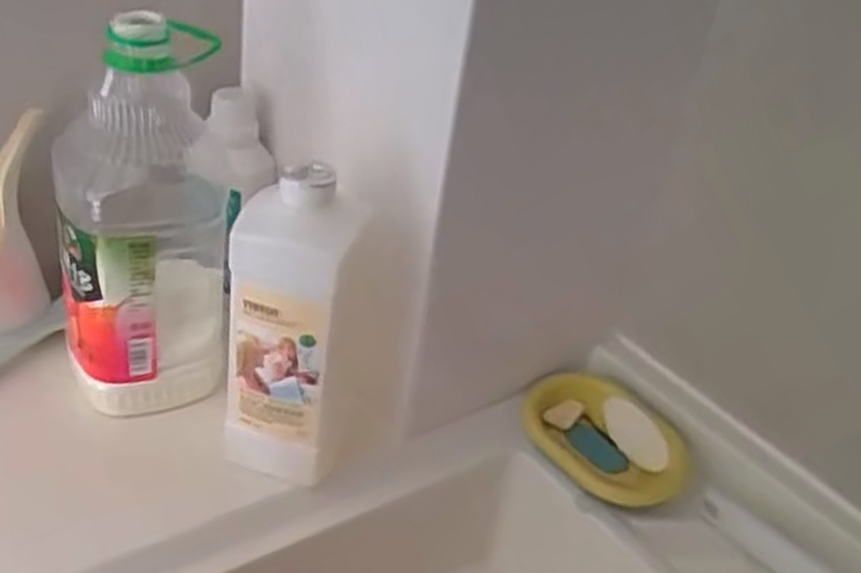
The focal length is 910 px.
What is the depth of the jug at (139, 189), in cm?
68.6
